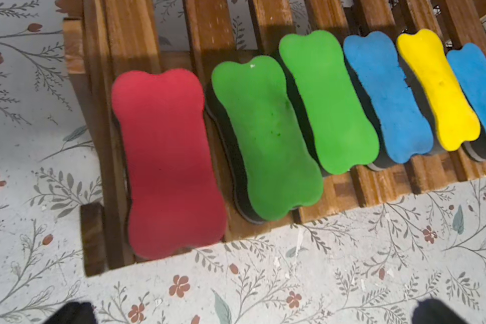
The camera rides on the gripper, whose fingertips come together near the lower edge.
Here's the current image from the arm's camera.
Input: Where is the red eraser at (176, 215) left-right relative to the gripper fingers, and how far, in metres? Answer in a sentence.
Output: Taken left-right from the claw, the red eraser at (176, 215) is located 0.027m to the left.
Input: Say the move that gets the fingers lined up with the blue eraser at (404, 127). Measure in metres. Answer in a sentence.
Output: To point right at the blue eraser at (404, 127), I need to shift 0.083m to the right and 0.007m up.
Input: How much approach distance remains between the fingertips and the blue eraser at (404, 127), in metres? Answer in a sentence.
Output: In the gripper's forward direction, the gap from the tips to the blue eraser at (404, 127) measures 0.097m.
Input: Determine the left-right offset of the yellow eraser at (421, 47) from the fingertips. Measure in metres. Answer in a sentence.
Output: The lateral offset of the yellow eraser at (421, 47) from the gripper fingertips is 0.103m to the right.
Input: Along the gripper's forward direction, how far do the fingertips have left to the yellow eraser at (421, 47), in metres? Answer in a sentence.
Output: Only counting the approach direction, the yellow eraser at (421, 47) is forward of the fingertip plane by 0.136m.
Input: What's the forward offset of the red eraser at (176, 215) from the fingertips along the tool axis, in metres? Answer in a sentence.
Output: For the fingertips to be even with the red eraser at (176, 215), the arm must advance 0.036m.
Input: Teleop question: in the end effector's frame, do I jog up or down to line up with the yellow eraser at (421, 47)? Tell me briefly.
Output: You'd move up.
